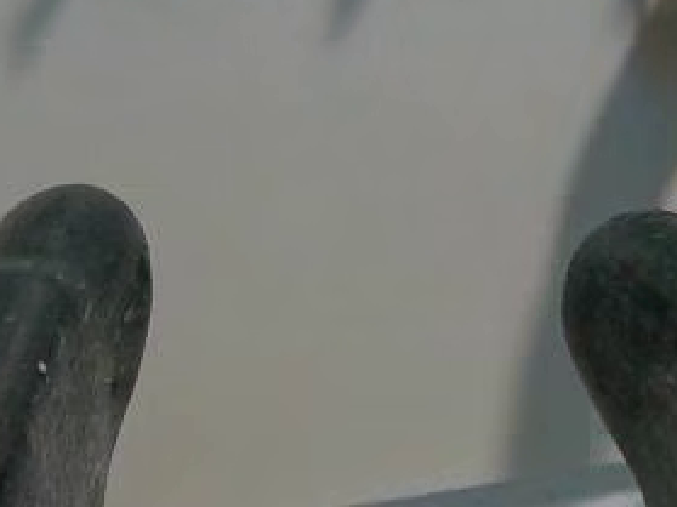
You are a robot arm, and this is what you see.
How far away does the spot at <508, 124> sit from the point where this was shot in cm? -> 21 centimetres
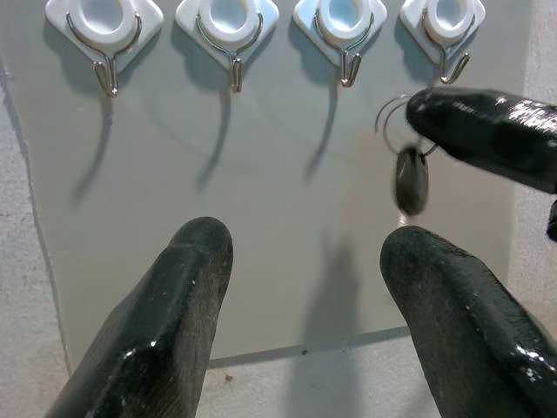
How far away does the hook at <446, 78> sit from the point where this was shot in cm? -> 22 centimetres
